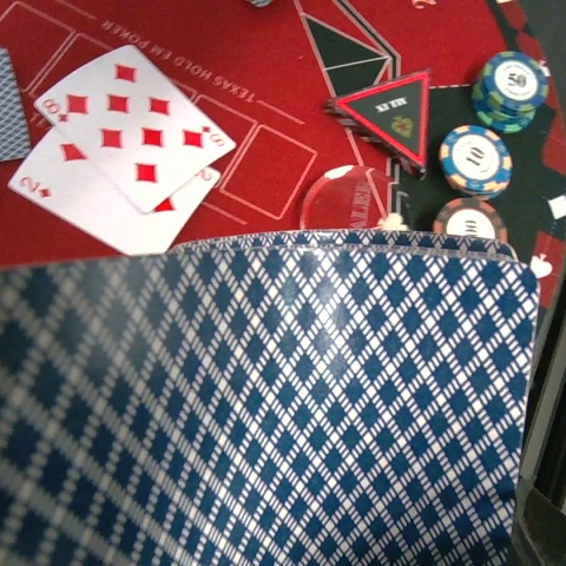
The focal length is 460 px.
Operator: Tell me the width of the card at [118, 109] in the real world. Measure in cm. Leave out the unit.
Robot: 8.3
Operator: Give me the depth of the card at [118, 109]. Measure in cm. Leave out the unit.
Robot: 24.0
